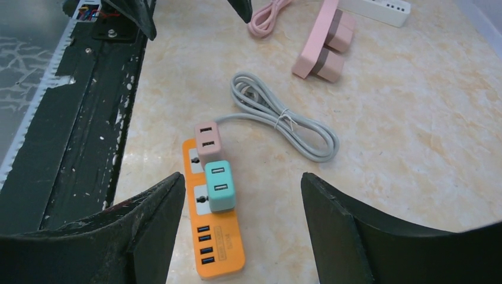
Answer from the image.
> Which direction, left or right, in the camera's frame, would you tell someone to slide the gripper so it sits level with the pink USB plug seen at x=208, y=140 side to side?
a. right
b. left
b
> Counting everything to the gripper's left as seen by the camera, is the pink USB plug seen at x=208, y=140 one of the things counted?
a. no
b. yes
b
